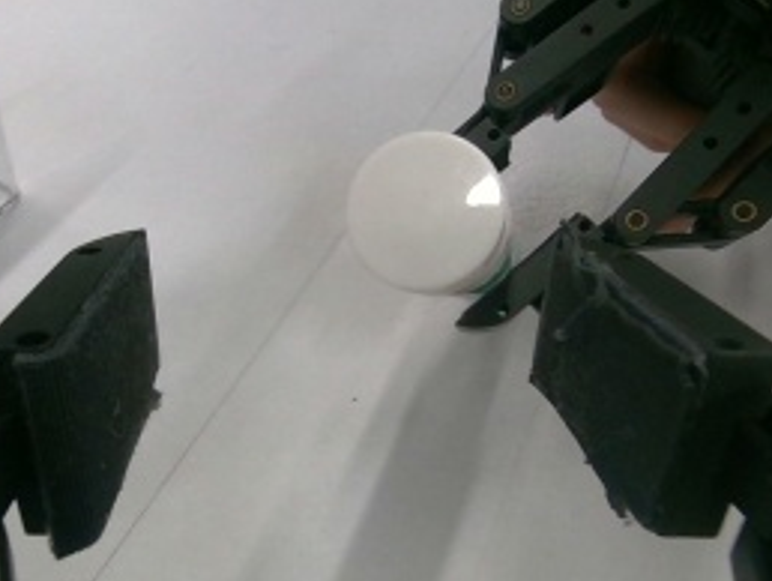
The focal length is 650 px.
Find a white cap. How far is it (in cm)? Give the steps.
Pixel: (426, 193)
Endpoints: (348, 212), (507, 212)
Apparent span = 507 − 348 = 159 px
Real span ≈ 3.7 cm
Distance from the camera = focal length × real span ÷ apparent span = 650 × 3.7 ÷ 159 = 15.1 cm
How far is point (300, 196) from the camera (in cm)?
26.7
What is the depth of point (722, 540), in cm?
20.3
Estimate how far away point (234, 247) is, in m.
0.245
